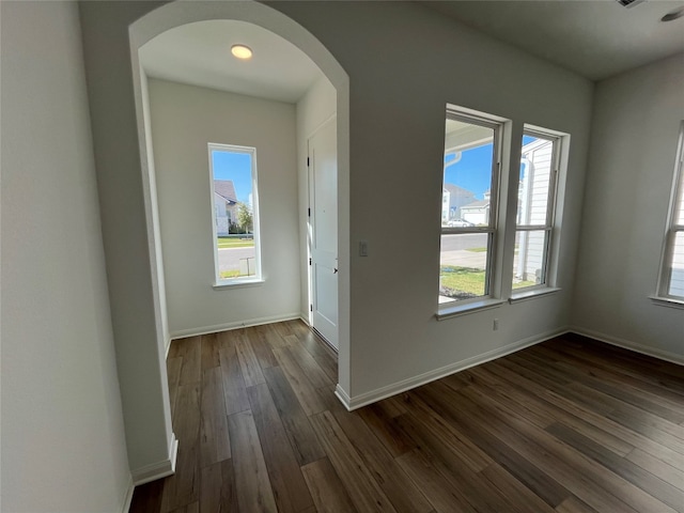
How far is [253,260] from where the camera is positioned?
11.6 ft

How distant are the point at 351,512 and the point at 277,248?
9.19 ft

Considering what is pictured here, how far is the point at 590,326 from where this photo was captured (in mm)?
3197

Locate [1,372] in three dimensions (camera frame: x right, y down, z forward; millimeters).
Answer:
(-773, 263, 613)

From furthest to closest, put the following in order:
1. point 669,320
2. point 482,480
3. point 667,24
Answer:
point 669,320 → point 667,24 → point 482,480

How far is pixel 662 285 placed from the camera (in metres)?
2.71

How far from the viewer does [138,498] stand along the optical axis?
135cm

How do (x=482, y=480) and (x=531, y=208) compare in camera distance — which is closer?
(x=482, y=480)

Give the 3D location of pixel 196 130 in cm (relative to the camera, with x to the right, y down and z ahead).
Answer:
(-162, -139, 299)

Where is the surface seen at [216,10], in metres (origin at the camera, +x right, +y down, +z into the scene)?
(-0.66, -1.29, 1.41)

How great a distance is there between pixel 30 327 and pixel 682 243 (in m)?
4.51

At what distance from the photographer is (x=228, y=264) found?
11.2 feet

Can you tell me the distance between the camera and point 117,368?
4.33ft

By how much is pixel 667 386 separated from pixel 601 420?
3.25ft

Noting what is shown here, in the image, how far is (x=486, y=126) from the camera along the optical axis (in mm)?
2463

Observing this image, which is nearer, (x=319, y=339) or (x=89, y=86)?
(x=89, y=86)

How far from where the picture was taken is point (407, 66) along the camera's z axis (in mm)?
1884

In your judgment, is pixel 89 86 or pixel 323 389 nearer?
pixel 89 86

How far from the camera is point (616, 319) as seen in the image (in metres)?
2.98

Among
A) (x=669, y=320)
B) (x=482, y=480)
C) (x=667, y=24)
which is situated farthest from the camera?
(x=669, y=320)

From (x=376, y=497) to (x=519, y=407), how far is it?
132 cm

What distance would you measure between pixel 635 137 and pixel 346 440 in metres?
3.96

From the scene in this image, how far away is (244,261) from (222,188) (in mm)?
934
